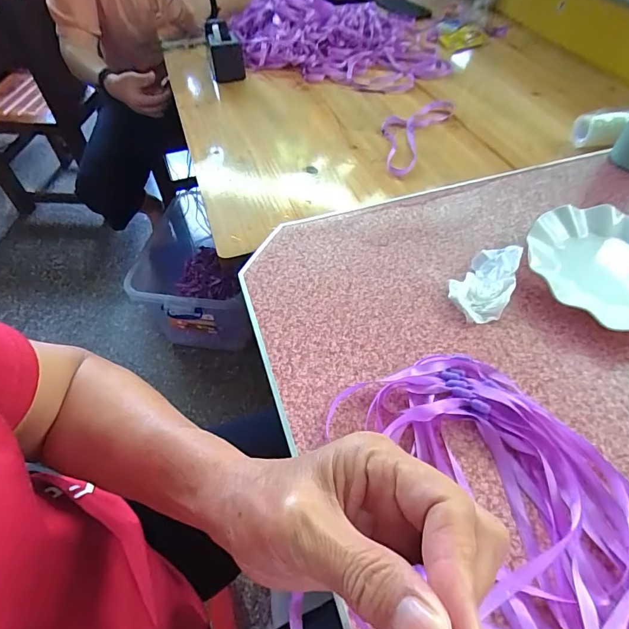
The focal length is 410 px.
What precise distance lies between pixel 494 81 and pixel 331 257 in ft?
2.283

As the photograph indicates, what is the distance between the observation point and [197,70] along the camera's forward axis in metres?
0.921

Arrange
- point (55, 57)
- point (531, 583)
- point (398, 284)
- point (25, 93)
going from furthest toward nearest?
point (25, 93)
point (55, 57)
point (398, 284)
point (531, 583)

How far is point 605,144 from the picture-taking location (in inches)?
24.10

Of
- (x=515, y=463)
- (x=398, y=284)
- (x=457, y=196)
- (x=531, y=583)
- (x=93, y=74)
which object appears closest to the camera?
(x=531, y=583)

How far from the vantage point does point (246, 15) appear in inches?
39.89

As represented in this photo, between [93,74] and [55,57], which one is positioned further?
[55,57]

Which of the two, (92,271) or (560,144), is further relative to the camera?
(92,271)

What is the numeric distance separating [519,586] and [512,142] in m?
0.642

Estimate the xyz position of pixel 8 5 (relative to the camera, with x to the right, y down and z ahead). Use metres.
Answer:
(-0.889, -0.899, 1.179)

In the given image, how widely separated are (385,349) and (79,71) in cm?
110.8

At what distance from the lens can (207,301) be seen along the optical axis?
1056 mm

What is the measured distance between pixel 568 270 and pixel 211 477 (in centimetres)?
41.6

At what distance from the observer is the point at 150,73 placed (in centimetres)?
88.8

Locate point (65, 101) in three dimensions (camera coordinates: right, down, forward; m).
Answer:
(-0.811, -0.694, 1.323)

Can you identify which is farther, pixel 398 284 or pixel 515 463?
pixel 398 284

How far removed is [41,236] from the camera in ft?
5.276

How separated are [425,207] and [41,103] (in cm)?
145.0

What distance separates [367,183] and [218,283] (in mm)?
790

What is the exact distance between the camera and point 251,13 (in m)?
0.975

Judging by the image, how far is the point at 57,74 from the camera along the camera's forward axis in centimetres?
127.4

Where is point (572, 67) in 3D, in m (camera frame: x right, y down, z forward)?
(0.524, -0.502, 0.819)

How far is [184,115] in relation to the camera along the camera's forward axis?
0.762 metres
